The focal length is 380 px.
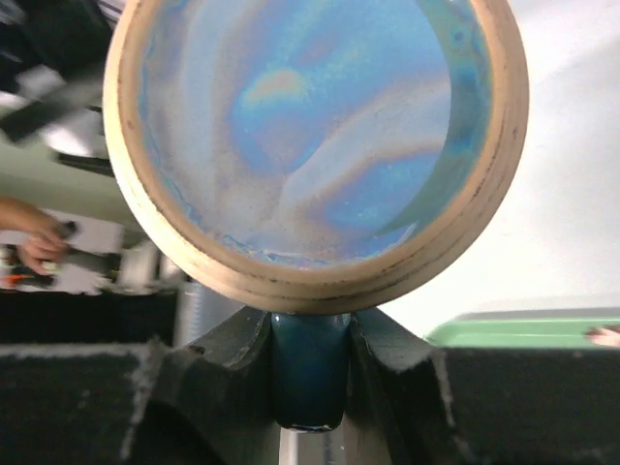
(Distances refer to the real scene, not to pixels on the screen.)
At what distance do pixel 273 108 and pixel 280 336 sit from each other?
49 mm

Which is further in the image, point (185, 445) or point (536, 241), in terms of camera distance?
point (536, 241)

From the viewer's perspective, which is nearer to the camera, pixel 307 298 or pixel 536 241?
pixel 307 298

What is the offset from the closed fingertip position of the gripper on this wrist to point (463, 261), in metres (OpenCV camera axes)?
(0.142, 0.008, 0.207)

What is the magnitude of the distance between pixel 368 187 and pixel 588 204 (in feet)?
0.936

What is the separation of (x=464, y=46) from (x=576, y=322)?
26.9 centimetres

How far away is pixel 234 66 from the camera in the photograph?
81 mm

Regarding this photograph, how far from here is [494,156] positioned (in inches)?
2.81

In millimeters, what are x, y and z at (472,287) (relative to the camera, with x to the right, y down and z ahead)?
(144, 48, 344)

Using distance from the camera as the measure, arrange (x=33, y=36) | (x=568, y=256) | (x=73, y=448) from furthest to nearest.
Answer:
1. (x=568, y=256)
2. (x=33, y=36)
3. (x=73, y=448)

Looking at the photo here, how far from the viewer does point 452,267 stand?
36.4 centimetres

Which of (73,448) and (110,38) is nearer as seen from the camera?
(73,448)

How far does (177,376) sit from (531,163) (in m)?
0.359

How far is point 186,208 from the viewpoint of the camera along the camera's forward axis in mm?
76

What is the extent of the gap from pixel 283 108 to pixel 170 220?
3.3cm

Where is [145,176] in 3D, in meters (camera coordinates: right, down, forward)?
(-0.034, -0.012, 0.075)

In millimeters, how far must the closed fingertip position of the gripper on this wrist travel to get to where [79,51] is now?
238

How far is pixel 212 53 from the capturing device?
0.080m

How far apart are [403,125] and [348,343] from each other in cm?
4.6

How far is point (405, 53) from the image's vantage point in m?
0.078

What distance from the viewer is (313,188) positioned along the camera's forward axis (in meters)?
0.078

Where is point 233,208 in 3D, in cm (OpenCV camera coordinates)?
(-1.6, -0.5, 7.7)

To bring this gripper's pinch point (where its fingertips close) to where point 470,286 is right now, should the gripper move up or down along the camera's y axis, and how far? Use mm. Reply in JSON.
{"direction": "down", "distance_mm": 30}

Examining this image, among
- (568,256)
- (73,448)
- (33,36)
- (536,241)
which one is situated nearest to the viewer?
(73,448)

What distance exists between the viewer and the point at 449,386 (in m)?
0.033

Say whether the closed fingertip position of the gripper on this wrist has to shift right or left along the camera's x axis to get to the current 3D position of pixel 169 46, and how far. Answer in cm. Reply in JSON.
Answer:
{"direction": "left", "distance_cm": 3.0}

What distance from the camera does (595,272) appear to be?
0.271m
